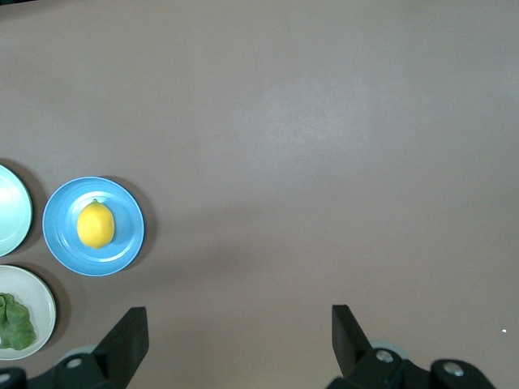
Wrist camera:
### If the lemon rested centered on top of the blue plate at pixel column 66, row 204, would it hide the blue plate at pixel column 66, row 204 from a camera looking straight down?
no

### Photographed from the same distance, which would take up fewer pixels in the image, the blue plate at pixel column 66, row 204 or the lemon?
the lemon

